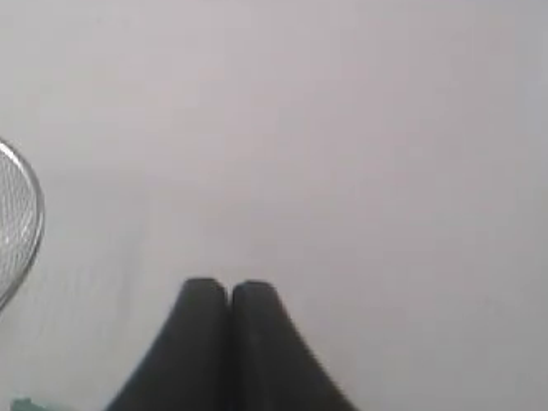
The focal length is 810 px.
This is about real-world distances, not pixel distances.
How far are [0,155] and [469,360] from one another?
0.280 metres

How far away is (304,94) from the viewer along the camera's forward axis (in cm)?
59.8

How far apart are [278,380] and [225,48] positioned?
1.856 ft

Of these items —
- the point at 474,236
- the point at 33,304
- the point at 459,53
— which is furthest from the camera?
the point at 459,53

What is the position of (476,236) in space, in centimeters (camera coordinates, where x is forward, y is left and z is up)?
(50.5, -12.1, -1.8)

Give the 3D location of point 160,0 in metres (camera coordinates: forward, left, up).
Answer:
(0.685, 0.097, 0.176)

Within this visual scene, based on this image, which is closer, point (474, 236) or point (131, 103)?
point (474, 236)

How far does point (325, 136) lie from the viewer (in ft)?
1.859

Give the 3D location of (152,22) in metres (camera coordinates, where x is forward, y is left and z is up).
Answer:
(0.663, 0.101, 0.152)

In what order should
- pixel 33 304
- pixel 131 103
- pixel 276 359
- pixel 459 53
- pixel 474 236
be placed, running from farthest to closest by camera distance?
1. pixel 459 53
2. pixel 131 103
3. pixel 474 236
4. pixel 33 304
5. pixel 276 359

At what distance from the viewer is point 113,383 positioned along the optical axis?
43.2 cm

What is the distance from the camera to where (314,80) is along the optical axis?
2.002 feet

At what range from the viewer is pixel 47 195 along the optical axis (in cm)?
52.3

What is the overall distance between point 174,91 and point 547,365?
31.1 cm

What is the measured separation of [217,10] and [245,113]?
5.43 inches

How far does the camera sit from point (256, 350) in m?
0.096

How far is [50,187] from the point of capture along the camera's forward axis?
0.527 m

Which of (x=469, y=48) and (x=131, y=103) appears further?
(x=469, y=48)

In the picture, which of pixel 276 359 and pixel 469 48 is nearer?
pixel 276 359

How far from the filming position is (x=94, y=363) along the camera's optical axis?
43.9 cm

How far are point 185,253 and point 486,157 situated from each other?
0.697ft

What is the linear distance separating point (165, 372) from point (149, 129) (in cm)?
48.9

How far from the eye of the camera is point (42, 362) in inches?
17.27
